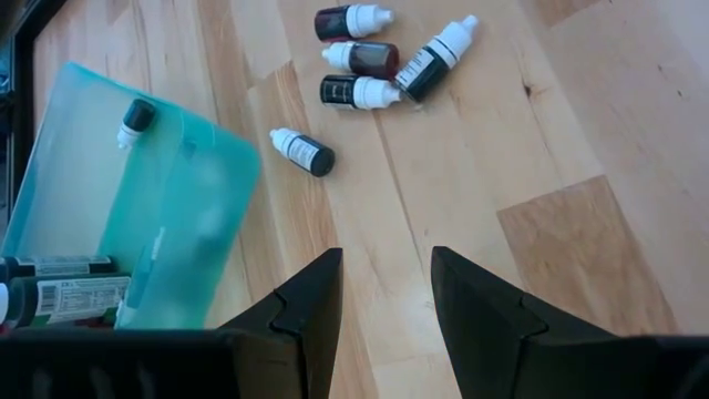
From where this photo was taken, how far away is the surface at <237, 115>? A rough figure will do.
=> 27 centimetres
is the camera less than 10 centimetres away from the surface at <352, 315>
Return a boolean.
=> false
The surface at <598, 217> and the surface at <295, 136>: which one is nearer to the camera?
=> the surface at <598, 217>
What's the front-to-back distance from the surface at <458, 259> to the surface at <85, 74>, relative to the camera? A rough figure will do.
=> 18 centimetres
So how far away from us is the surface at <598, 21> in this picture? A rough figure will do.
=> 16 centimetres
